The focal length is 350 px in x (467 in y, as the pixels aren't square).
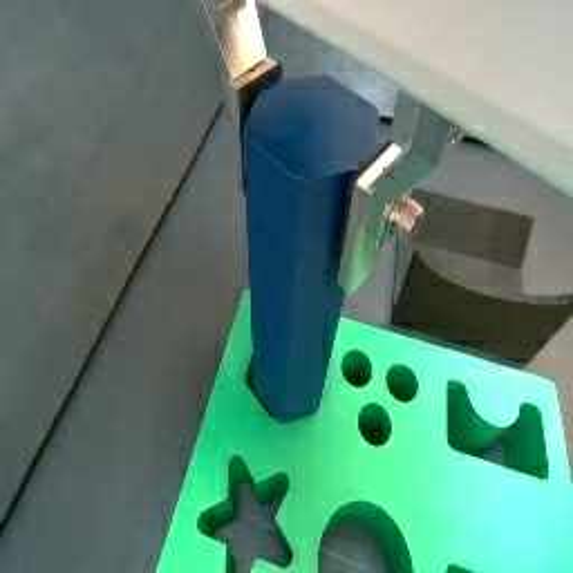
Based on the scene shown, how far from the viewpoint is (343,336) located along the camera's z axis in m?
0.255

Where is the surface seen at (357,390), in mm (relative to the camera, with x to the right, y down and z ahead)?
(52, 52, 237)

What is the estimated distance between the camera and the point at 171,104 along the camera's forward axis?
0.404 m

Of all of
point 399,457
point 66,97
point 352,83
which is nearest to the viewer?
point 399,457

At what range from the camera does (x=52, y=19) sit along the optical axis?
30.3 centimetres

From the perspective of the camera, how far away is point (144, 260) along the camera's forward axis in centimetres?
35.4

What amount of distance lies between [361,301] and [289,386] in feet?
0.511

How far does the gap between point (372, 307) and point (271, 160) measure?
0.750 feet

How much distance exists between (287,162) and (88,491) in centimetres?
24.4

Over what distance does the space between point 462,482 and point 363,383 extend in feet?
0.256

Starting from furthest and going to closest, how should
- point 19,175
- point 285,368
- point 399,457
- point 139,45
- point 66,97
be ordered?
point 139,45 → point 66,97 → point 19,175 → point 399,457 → point 285,368

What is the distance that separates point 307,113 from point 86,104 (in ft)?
0.912

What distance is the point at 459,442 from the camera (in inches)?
10.03

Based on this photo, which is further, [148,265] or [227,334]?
[148,265]

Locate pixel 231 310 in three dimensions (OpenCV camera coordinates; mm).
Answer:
(-45, 15, 326)

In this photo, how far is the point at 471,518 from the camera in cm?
20.1

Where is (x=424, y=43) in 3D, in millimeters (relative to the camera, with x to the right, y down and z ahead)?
(28, -35, 66)

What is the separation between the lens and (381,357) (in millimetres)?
248

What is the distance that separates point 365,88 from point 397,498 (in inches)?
16.39

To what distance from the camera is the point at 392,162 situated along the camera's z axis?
109mm

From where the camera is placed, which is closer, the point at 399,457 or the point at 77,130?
the point at 399,457

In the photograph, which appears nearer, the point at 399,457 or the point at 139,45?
the point at 399,457

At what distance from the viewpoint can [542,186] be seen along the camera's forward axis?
40.1 cm
